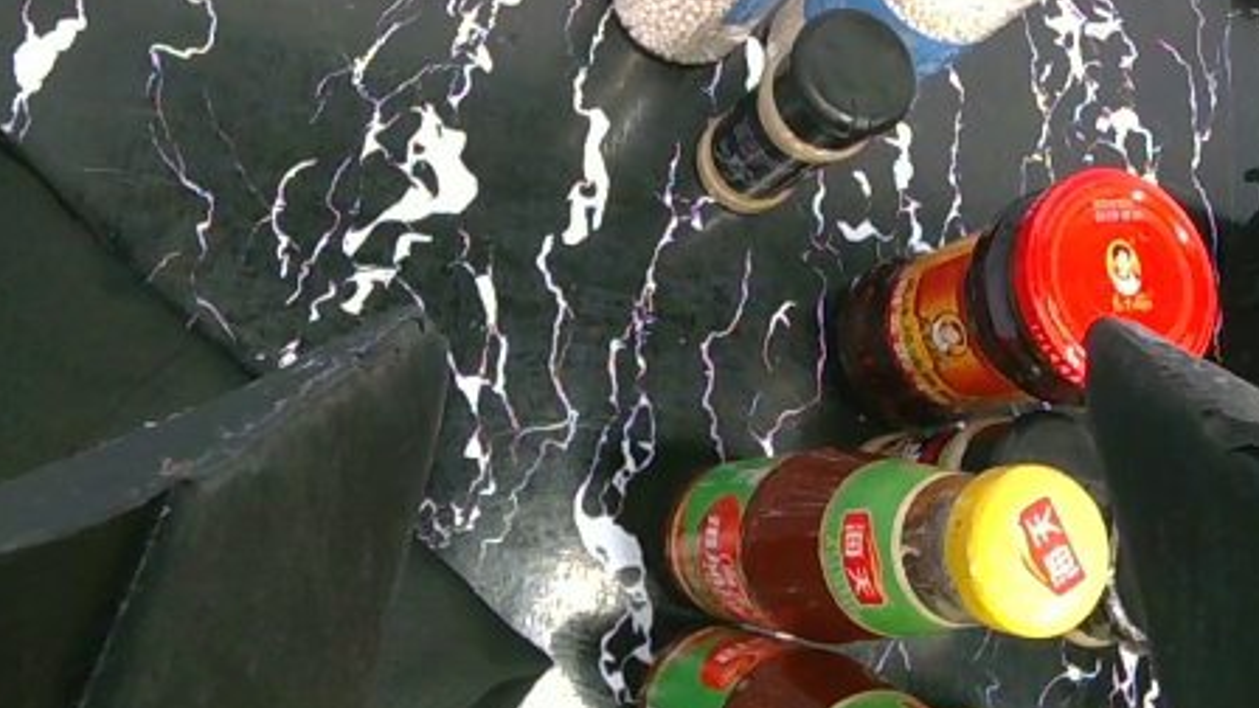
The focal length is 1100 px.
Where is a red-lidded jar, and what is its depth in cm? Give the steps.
Location: (970, 327)
Endpoints: (992, 227), (1060, 403)
Apparent size = sqrt((1060 - 992)**2 + (403 - 227)**2) = 189 px
Actual size ~ 5.4 cm
Distance from the camera = focal length * actual size / apparent size = 1100 * 5.4 / 189 = 31.4 cm
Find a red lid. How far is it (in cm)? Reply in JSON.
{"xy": [1108, 245], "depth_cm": 31.0}
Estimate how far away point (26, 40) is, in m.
0.341
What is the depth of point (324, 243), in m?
0.359
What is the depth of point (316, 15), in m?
0.377
